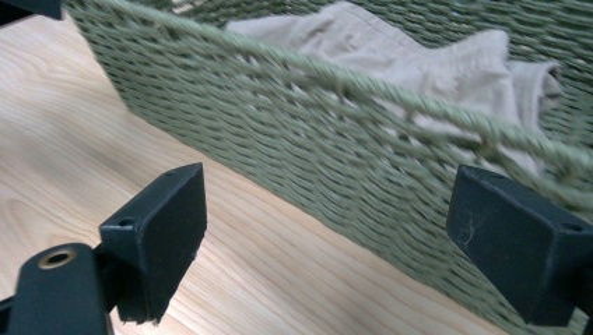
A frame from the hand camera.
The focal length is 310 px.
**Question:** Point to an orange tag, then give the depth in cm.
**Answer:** I don't see an orange tag.

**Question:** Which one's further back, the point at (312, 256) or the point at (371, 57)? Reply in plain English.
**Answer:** Out of the point at (312, 256) and the point at (371, 57), the one further from the camera is the point at (371, 57).

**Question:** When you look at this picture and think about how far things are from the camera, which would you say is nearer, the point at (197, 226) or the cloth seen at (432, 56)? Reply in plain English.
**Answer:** Between the point at (197, 226) and the cloth seen at (432, 56), the one closer to the camera is the point at (197, 226).

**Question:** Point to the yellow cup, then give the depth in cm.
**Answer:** I can't answer that: there isn't a yellow cup in the photo.

